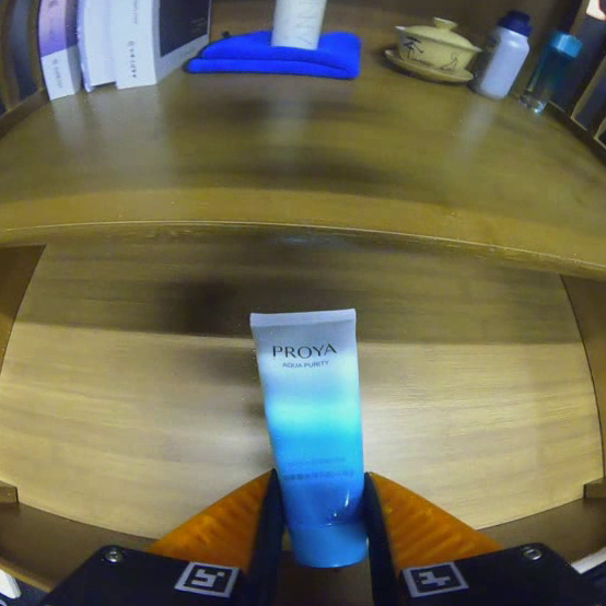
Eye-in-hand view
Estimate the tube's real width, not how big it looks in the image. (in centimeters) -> Around 3.2 cm across.
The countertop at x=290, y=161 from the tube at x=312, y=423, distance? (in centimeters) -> 13.0 cm or so.
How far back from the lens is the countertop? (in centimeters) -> I'd estimate 14.9 cm.
